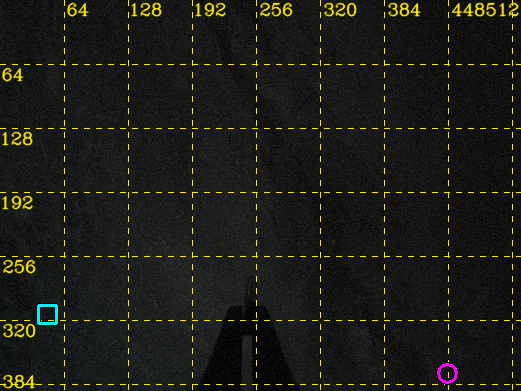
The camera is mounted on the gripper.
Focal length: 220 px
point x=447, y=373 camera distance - 6.1 inches
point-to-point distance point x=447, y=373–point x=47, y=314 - 12.1 inches
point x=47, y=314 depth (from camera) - 7.0 inches
